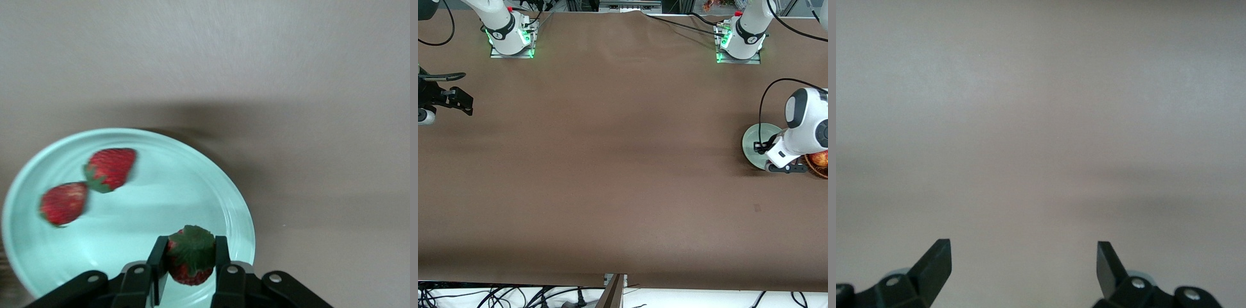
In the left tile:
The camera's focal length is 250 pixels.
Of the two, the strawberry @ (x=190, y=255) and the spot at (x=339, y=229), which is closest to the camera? strawberry @ (x=190, y=255)
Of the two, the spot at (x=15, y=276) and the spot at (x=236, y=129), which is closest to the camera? spot at (x=236, y=129)
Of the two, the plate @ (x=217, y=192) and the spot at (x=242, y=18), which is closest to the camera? spot at (x=242, y=18)
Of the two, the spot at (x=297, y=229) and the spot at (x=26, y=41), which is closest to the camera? spot at (x=26, y=41)
